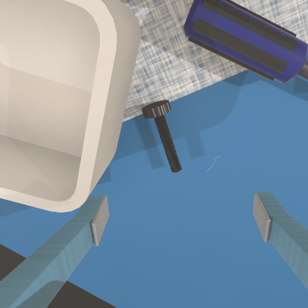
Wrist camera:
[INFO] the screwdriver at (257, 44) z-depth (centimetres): 15.5
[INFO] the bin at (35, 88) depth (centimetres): 20.8
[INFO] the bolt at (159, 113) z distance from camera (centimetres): 18.6
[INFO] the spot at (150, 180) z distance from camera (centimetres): 23.1
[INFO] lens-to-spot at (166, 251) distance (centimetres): 25.8
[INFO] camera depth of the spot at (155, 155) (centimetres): 22.2
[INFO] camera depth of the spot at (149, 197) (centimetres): 23.7
